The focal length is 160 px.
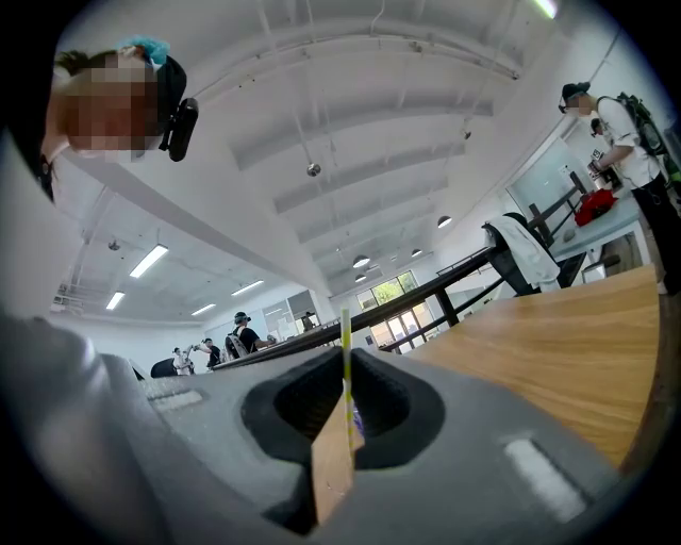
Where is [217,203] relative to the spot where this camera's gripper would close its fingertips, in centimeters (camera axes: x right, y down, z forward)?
(-132.9, -73.4, 126.7)

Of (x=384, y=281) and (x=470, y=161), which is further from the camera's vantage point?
(x=384, y=281)

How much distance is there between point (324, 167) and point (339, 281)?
13.515 ft

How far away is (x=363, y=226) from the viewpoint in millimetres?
5244

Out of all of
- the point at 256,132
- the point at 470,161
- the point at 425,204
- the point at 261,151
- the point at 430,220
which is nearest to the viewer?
the point at 256,132

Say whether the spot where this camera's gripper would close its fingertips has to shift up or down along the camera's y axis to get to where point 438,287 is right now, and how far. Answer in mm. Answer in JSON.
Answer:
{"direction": "down", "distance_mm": 62}

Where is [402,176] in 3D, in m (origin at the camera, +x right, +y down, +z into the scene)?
(1.569, -2.497, 3.877)

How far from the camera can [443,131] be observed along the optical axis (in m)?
2.799

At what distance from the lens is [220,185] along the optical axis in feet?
4.855

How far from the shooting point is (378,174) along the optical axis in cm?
344.1

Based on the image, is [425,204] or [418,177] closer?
[418,177]

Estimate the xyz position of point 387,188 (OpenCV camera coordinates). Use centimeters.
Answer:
(120.8, -222.7, 416.7)

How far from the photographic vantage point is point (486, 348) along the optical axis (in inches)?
15.06

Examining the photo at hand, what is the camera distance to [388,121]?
235.8cm

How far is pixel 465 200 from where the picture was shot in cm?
431.6

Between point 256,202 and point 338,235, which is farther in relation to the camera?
point 338,235

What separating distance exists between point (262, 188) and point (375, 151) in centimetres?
246.4

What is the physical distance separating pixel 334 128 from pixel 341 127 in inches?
4.12

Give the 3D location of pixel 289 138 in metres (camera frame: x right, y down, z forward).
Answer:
(-0.859, -2.039, 2.064)

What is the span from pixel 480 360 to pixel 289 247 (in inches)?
147.60

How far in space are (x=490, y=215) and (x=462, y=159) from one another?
1.887 metres

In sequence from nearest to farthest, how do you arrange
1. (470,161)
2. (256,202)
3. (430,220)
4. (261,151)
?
1. (261,151)
2. (256,202)
3. (470,161)
4. (430,220)

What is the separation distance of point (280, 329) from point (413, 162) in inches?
244.86

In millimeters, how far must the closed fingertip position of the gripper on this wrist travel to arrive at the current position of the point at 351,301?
5948

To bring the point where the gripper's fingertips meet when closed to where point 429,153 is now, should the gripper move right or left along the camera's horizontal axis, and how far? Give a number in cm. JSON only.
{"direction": "right", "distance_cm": 226.2}

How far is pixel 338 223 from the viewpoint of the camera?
4704mm

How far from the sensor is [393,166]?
346.1cm
